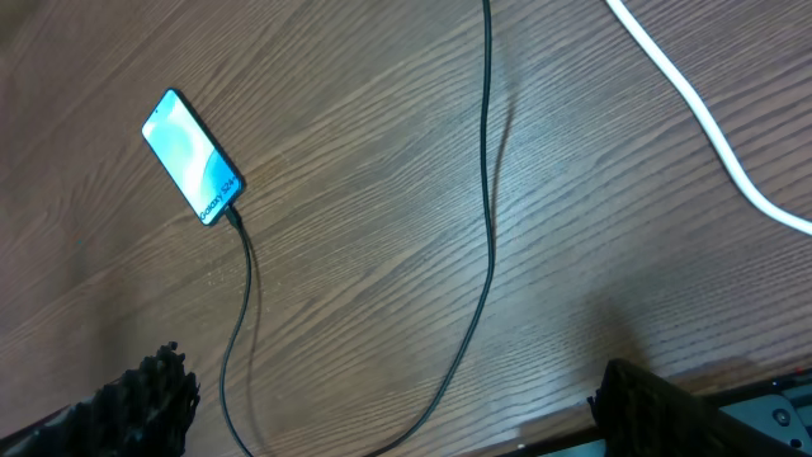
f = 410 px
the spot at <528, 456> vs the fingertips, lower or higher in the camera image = lower
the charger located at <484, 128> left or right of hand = right
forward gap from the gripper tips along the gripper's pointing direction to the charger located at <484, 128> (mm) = 295
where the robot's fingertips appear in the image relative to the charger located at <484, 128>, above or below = below
